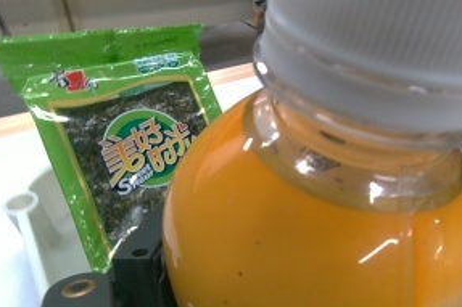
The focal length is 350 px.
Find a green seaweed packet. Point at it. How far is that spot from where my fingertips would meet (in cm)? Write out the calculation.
Where the fingertips would meet: at (302, 216), depth ≈ 11.4 cm
Green seaweed packet: at (111, 84), depth ≈ 20.9 cm
Ahead = object depth - fingertip depth = 20.9 - 11.4 = 9.5 cm
Right of the fingertips ≈ -10.6 cm
Down from the fingertips ≈ -7.3 cm
Total distance = sqrt(ahead^2 + right^2 + down^2) = sqrt(9.5^2 + (-10.6)^2 + (-7.3)^2) = 16.0 cm
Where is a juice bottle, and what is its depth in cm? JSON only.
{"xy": [327, 235], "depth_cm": 5.7}
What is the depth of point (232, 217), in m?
0.060
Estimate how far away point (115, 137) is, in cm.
20.4
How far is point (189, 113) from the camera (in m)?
0.227
